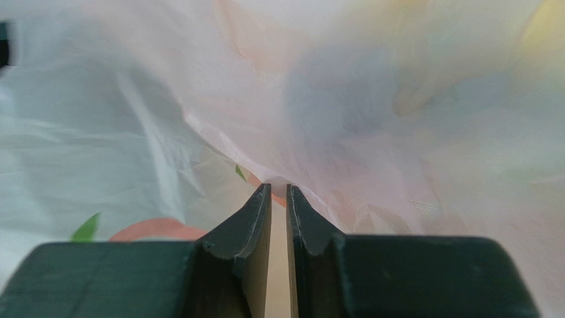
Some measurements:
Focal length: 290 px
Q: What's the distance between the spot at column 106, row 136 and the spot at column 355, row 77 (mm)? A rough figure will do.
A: 206 mm.
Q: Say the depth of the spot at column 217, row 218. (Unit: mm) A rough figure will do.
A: 211 mm.
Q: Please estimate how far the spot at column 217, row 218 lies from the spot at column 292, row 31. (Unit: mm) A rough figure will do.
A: 149 mm.
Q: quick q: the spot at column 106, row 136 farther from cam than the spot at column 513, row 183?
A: Yes.
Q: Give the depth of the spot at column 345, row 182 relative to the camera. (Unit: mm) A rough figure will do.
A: 197 mm.
